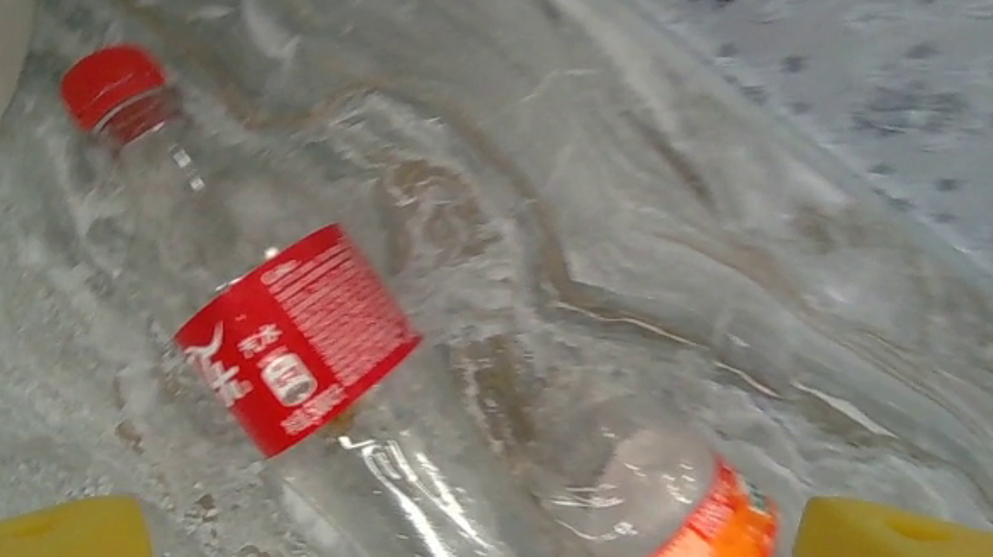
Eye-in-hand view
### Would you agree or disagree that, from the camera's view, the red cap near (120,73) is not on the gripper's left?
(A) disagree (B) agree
A

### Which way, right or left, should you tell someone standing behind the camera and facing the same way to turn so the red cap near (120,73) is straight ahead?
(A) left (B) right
A

